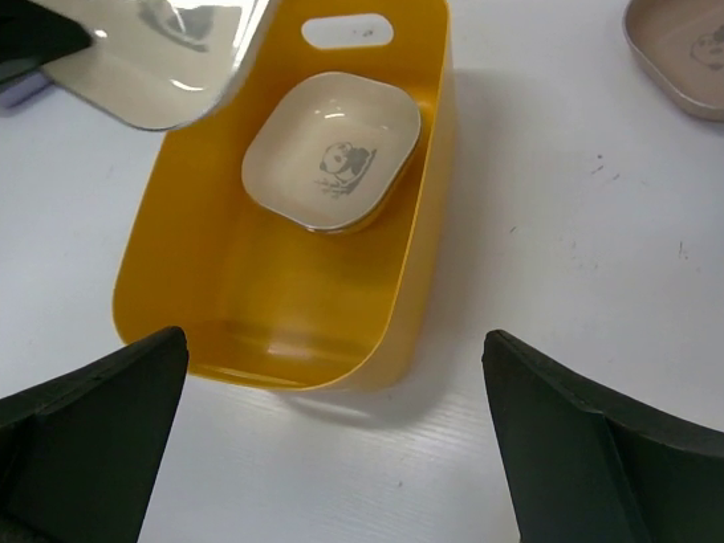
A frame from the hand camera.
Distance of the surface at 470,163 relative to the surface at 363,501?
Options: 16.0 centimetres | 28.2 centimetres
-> 28.2 centimetres
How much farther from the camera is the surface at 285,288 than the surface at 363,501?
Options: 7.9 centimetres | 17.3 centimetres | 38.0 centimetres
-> 7.9 centimetres
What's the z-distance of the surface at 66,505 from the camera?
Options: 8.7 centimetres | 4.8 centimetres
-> 8.7 centimetres
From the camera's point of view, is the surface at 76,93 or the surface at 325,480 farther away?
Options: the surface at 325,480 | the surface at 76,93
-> the surface at 325,480
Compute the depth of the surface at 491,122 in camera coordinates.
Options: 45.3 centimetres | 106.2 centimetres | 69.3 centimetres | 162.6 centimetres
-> 45.3 centimetres
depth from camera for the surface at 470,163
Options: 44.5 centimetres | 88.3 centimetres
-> 44.5 centimetres
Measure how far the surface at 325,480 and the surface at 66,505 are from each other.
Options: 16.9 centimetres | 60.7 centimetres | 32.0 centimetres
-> 32.0 centimetres
